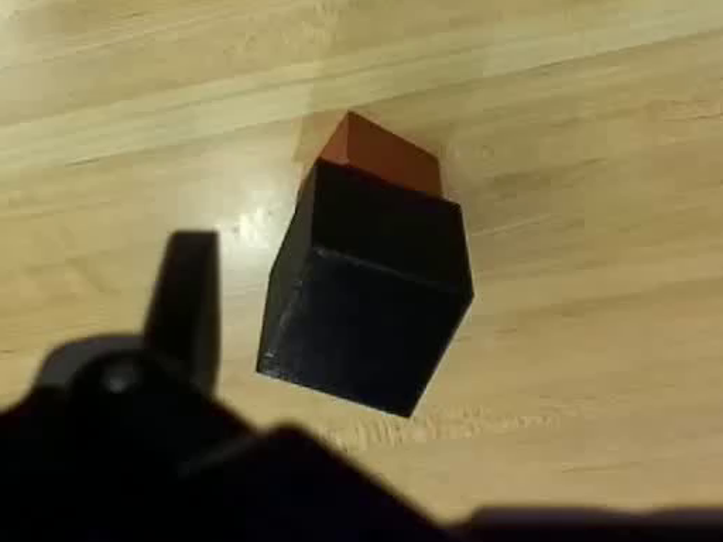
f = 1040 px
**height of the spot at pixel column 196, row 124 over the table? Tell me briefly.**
It's 0.0cm up.

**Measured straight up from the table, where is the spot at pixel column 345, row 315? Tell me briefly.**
It's 11.8cm up.

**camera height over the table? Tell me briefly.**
It's 44.1cm up.

